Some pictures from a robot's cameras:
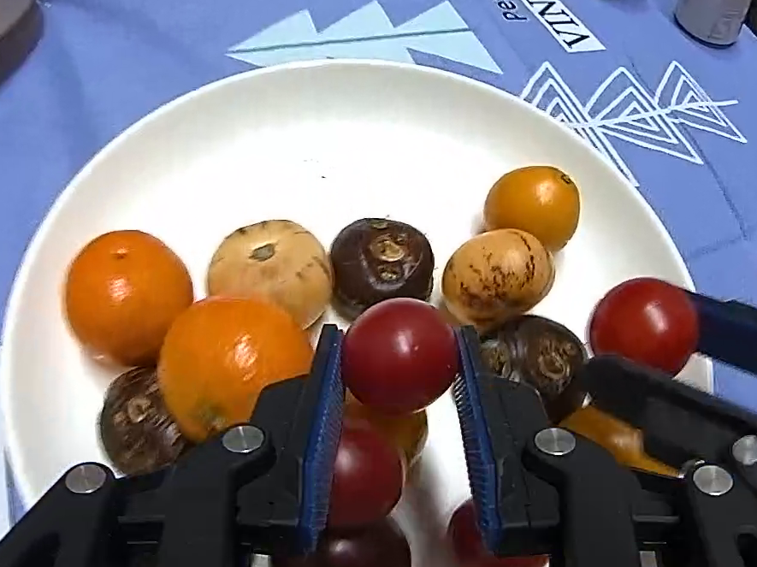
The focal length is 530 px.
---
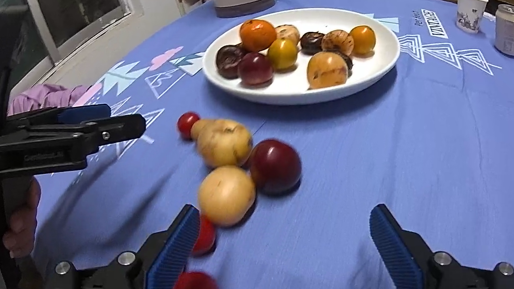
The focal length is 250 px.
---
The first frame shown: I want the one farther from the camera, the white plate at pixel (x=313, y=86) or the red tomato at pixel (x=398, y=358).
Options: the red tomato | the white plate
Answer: the white plate
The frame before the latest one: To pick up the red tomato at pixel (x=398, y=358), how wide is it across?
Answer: 2.5 cm
